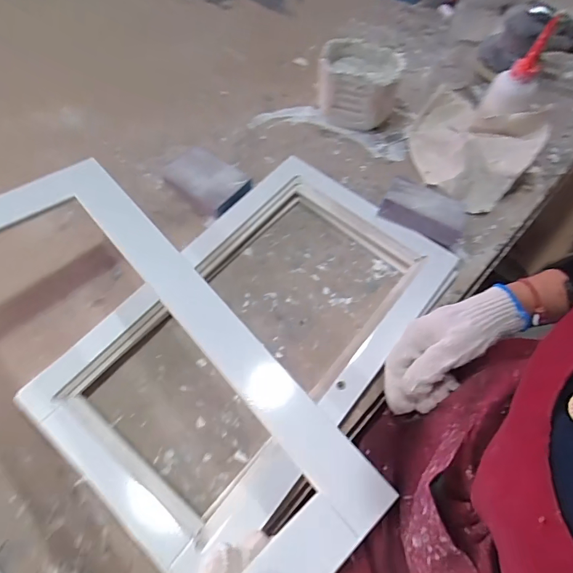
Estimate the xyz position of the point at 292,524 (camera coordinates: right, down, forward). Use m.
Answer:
(0.004, 0.159, 0.276)

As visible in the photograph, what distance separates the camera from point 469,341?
1.245 feet

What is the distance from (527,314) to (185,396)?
342 millimetres

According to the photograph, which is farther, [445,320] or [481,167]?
[481,167]

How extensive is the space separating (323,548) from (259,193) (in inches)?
15.32

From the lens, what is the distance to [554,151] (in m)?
0.612

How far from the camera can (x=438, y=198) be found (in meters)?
0.523

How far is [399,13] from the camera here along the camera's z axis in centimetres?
76.3

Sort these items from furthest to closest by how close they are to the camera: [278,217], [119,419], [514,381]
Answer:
[278,217], [119,419], [514,381]

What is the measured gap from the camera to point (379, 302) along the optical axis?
0.484 metres

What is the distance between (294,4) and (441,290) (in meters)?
0.629

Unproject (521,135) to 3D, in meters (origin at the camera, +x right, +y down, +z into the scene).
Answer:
(0.319, -0.205, 0.560)

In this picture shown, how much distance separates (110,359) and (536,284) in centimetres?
42.9

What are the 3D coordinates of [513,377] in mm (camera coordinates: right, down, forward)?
(207, 83, 376)

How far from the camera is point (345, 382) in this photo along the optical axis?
16.25 inches

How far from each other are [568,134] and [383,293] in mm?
425

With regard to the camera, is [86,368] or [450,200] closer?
[86,368]

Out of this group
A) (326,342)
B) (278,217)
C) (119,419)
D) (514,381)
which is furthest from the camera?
(278,217)

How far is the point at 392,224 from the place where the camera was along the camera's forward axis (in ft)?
1.649

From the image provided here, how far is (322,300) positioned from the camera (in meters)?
0.483

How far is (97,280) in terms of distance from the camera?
47.7cm

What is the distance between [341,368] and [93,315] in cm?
28.2

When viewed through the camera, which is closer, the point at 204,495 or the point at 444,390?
the point at 204,495
